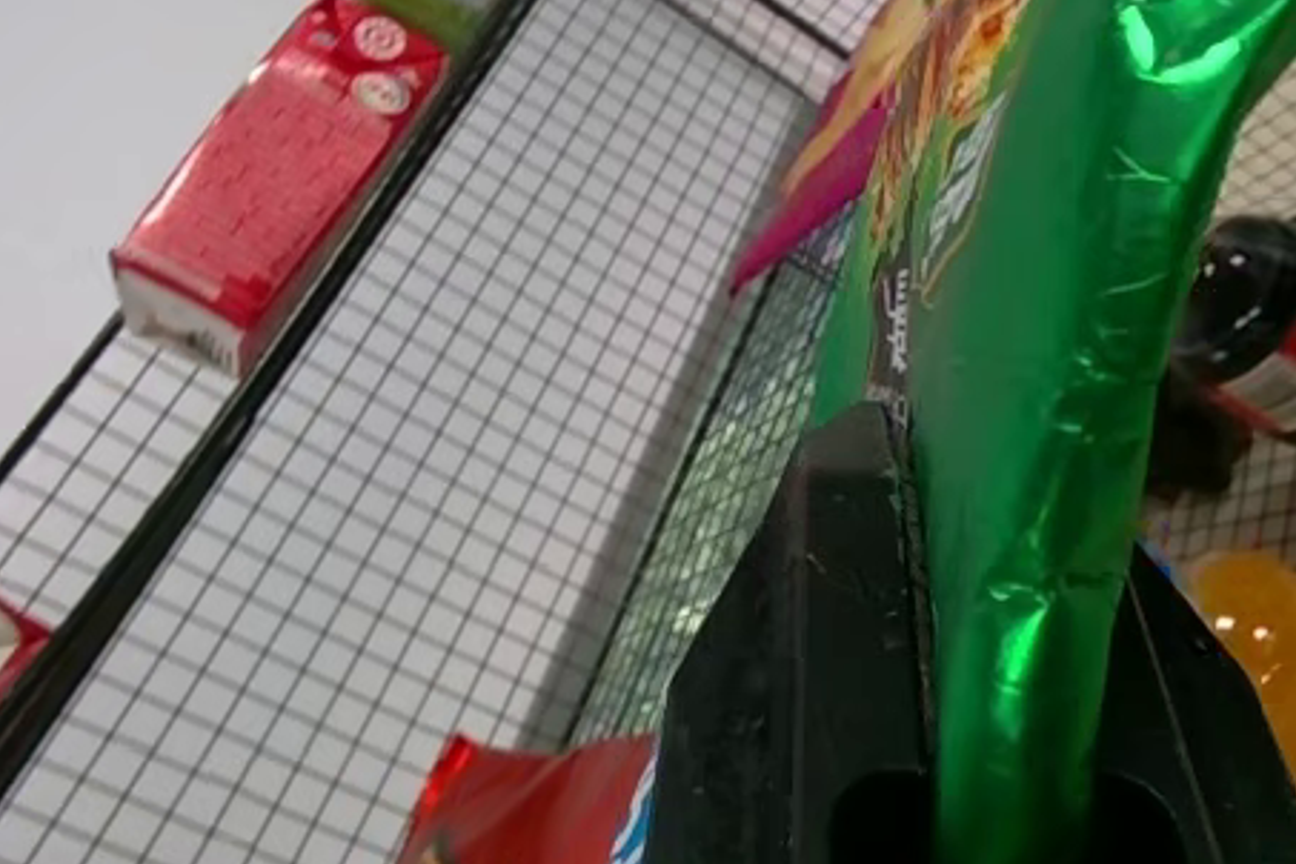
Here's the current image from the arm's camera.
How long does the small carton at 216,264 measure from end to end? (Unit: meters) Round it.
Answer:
That's around 0.11 m.
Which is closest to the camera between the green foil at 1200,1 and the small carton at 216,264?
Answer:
The closer one is the green foil.
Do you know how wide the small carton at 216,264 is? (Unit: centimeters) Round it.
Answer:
Just about 4 cm.
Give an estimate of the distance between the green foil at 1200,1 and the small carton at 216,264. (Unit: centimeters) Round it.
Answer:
I'd say 29 cm.
